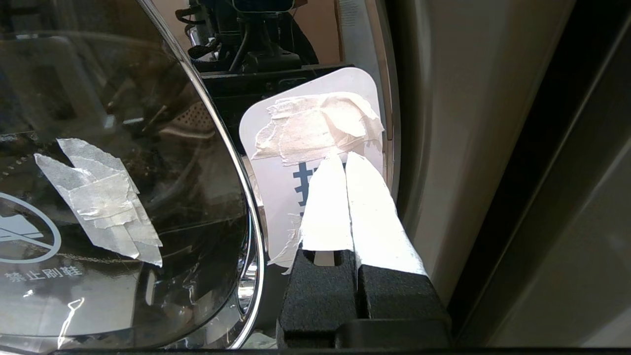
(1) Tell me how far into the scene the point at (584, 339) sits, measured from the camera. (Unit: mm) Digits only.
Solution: 221
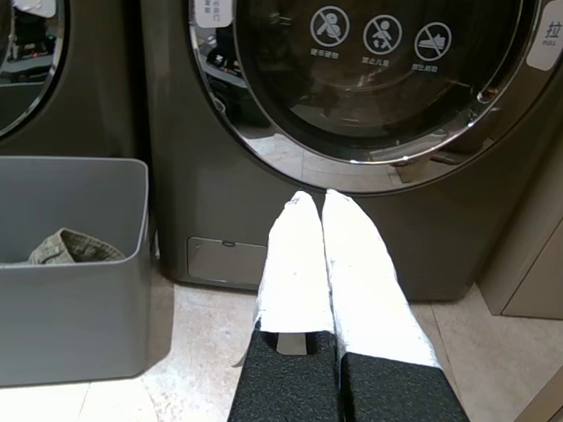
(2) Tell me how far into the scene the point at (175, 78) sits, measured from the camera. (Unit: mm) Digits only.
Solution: 699
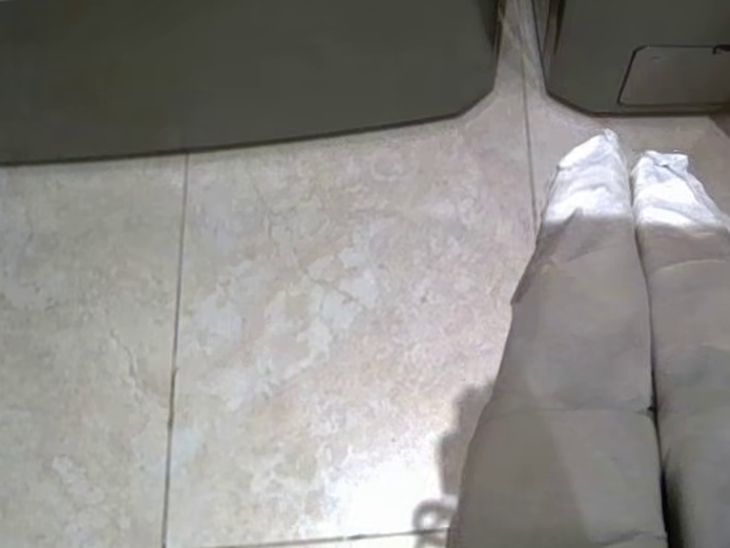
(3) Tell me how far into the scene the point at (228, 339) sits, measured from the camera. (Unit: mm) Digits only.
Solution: 824
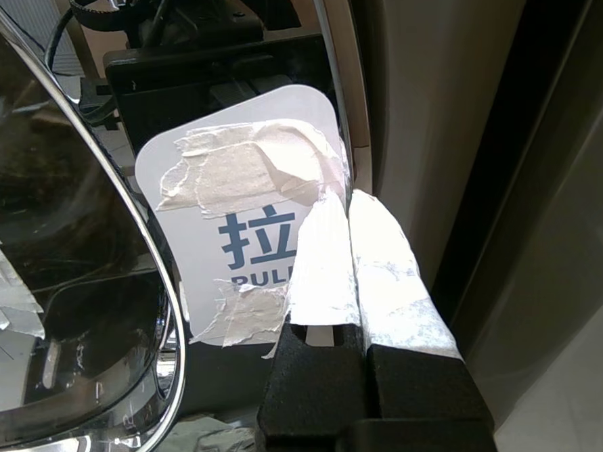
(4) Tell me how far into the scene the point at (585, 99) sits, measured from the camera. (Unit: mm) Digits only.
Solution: 170
